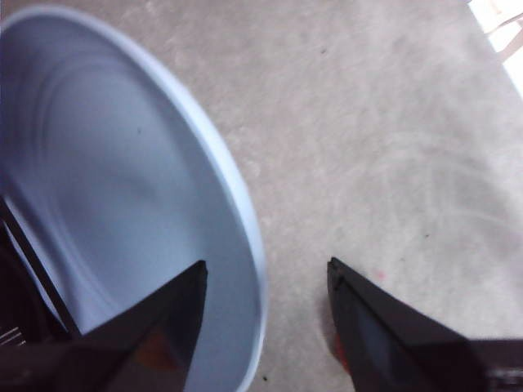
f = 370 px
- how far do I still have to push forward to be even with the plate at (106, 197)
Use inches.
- 3.2 in more.
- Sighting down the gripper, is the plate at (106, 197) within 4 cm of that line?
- Nope.
